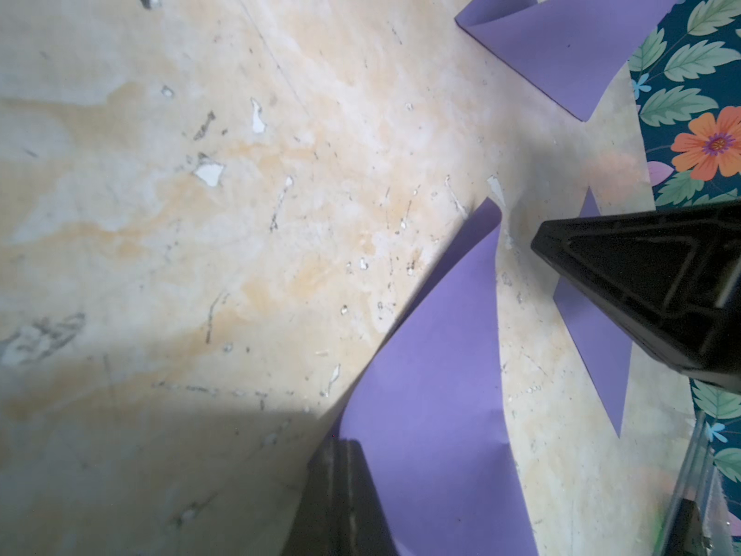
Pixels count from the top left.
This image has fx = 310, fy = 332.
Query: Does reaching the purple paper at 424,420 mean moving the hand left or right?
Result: right
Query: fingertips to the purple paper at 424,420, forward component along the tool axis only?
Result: 1.9 centimeters
